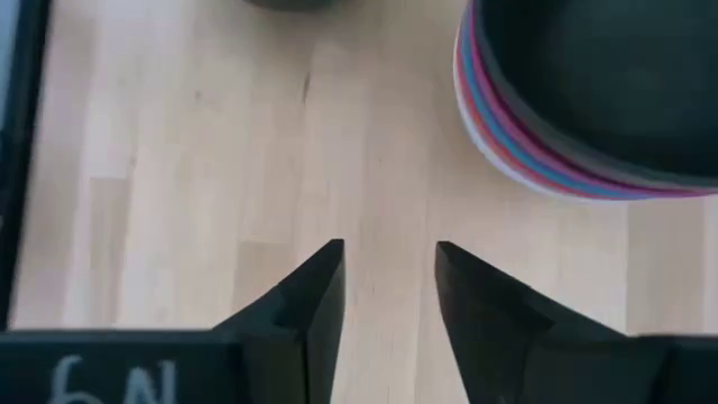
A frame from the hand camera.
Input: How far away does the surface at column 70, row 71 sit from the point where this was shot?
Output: The distance from the camera to the surface at column 70, row 71 is 12.1 in.
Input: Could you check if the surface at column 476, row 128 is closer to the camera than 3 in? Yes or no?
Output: no
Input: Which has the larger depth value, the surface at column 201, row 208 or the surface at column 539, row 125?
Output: Given the surface at column 201, row 208 and the surface at column 539, row 125, the farther one from the lens is the surface at column 201, row 208.
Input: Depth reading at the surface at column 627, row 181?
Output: Seen from the camera, the surface at column 627, row 181 lies at a depth of 5.5 in.
